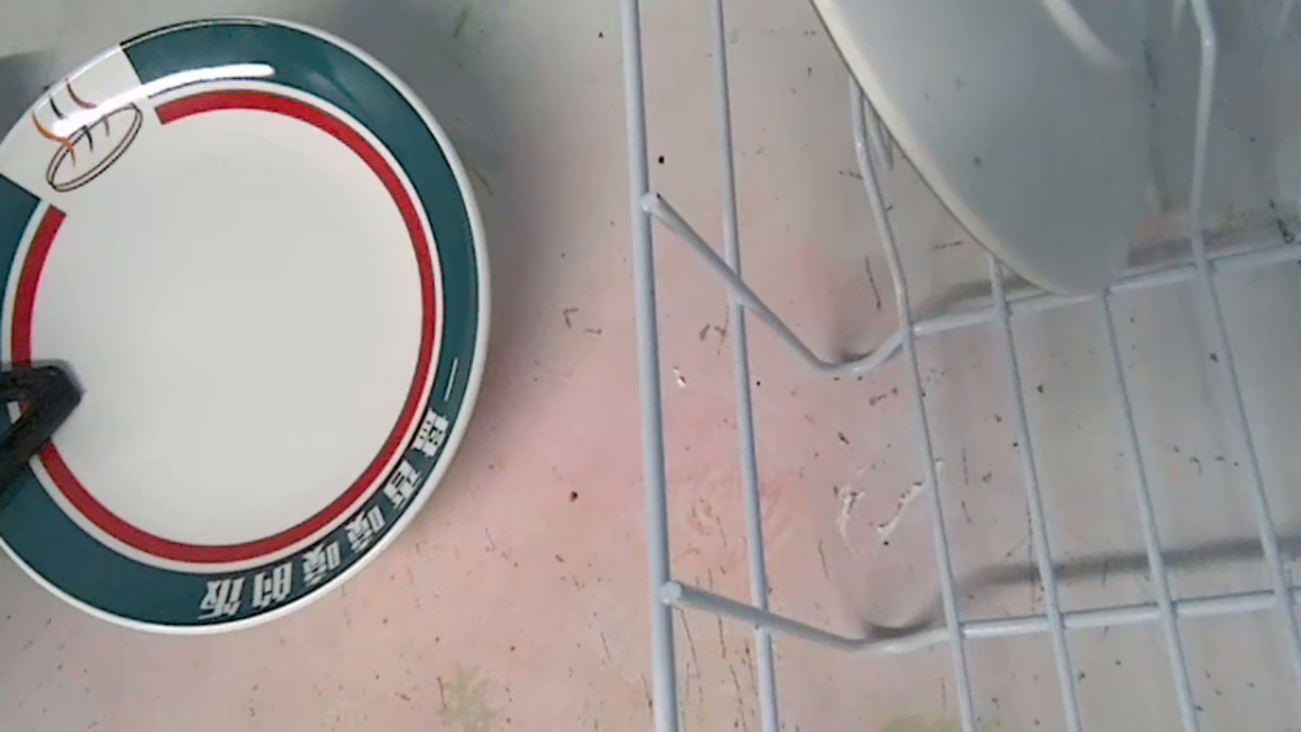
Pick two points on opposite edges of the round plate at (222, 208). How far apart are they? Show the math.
Physical size ~ 21.0 cm
Edges: (129, 41), (307, 601)
Size in the image = sqrt((307 - 129)**2 + (601 - 41)**2) = 588 px
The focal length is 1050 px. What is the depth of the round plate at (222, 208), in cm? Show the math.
Depth = focal length * physical size / size in the image = 1050 * 21.0 / 588 = 37.5 cm
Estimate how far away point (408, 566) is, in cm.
37.8
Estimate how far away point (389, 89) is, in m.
0.370
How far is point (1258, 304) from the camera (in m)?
0.292
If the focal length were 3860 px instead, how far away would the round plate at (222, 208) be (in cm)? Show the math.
Depth = focal length * physical size / size in the image = 3860 * 21.0 / 588 = 137.9 cm
